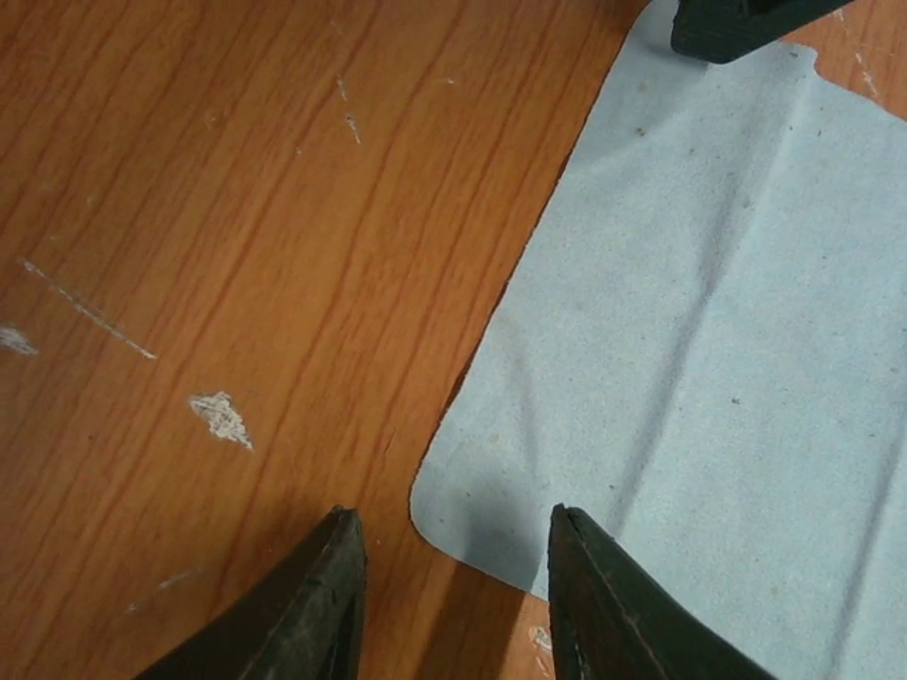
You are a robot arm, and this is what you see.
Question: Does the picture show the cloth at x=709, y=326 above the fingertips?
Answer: yes

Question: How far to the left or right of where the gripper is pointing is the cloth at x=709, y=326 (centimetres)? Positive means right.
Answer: 5.3

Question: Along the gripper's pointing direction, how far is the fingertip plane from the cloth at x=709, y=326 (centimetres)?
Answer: 3.6

